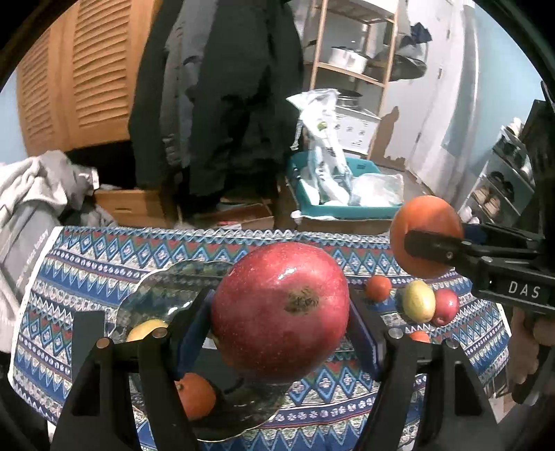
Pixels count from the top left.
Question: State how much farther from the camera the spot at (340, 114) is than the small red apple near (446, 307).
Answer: That's about 36.4 centimetres.

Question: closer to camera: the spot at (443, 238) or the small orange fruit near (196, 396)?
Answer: the spot at (443, 238)

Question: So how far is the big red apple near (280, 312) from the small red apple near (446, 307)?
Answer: My estimate is 37.0 centimetres.

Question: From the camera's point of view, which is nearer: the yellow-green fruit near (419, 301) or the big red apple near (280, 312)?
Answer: The nearer one is the big red apple.

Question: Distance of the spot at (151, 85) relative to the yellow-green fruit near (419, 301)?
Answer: Around 73.0 centimetres.

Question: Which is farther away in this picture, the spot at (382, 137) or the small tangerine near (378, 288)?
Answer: That would be the spot at (382, 137).

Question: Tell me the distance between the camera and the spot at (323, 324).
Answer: That's 8.0 centimetres.

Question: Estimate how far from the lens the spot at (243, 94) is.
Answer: 39.9 centimetres from the camera.

